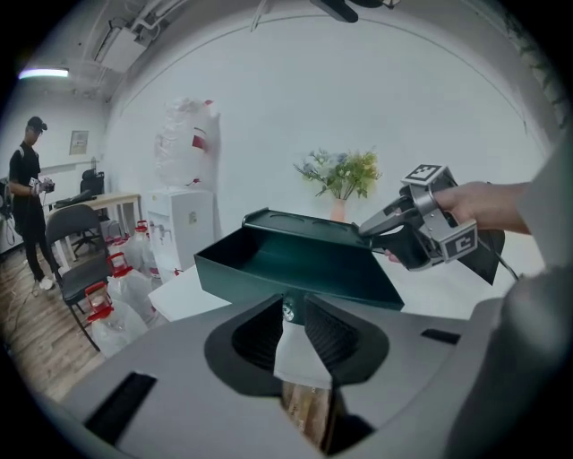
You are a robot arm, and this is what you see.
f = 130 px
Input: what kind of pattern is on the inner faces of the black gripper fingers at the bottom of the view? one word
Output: ridged
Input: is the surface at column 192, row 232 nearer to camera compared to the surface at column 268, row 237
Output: No
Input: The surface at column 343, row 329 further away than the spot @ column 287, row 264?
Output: No
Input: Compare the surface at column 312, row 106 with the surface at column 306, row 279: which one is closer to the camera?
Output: The surface at column 306, row 279
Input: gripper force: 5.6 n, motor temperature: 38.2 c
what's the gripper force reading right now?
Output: 5.6 n
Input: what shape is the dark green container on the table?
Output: it's a long rectangular box.
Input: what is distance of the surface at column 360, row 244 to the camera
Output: 226 mm
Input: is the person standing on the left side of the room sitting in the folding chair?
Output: no, they're standing up behind it.
